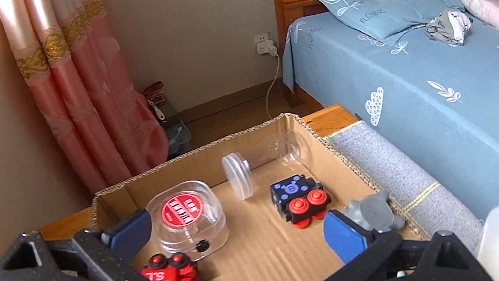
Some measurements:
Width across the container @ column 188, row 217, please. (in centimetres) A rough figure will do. 7 centimetres
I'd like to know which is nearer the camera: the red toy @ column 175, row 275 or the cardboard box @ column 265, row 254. the red toy
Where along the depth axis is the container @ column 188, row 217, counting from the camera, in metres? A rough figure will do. 0.27 metres
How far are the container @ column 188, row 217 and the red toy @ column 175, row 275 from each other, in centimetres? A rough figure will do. 6 centimetres
